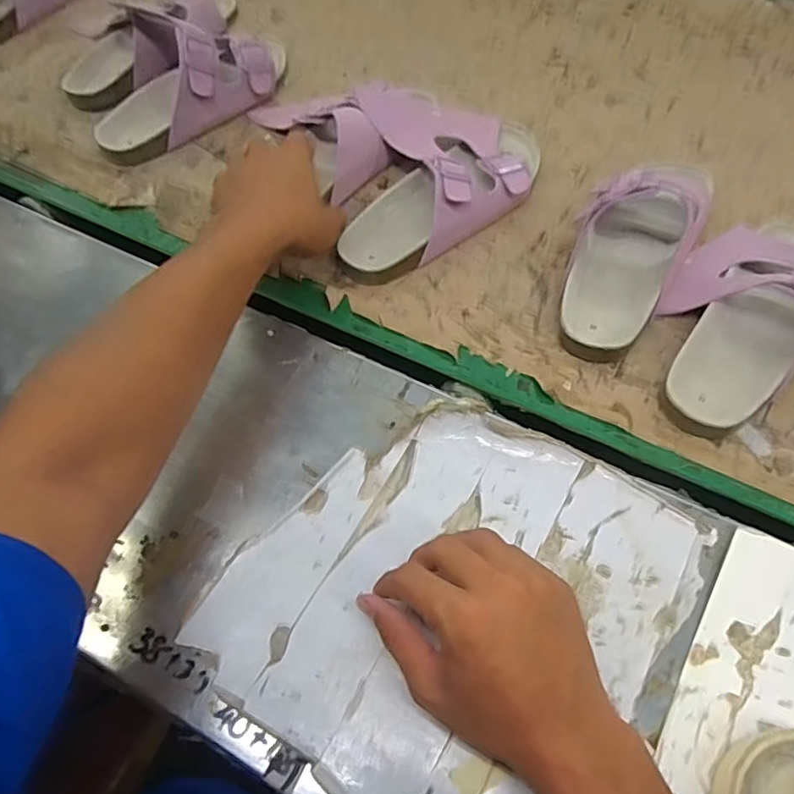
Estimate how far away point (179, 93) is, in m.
0.58
